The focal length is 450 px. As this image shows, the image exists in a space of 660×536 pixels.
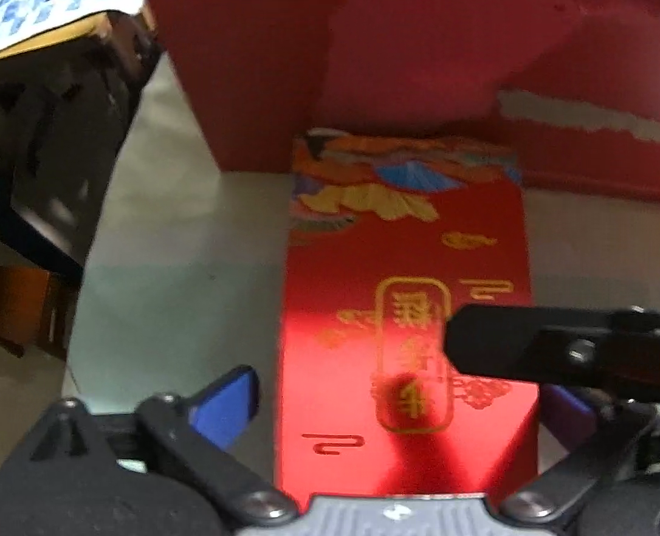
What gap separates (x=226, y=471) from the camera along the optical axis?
73mm

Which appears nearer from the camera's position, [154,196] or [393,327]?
[393,327]

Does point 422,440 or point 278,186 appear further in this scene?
point 278,186

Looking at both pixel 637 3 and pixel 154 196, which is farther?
pixel 154 196

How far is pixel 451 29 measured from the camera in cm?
10.8

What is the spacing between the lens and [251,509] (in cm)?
6.3

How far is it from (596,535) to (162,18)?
0.502 feet

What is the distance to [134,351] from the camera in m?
0.176

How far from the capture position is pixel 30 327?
712 millimetres

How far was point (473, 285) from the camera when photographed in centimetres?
13.7

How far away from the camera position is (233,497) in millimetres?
66

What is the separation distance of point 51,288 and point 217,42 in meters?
0.797

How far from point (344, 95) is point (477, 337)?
8.9cm

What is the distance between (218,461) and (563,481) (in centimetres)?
6.1

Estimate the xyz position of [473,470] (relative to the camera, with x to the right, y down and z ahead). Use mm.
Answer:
(40, 60, 119)

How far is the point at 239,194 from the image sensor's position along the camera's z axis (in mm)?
194

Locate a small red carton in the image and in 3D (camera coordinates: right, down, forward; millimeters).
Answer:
[405, 284], at (23, 5, 137)

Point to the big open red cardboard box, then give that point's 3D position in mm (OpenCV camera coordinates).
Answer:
(508, 41), at (48, -64, 108)

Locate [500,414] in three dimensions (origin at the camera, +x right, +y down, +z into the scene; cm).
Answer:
(5.0, 4.4, 12.4)
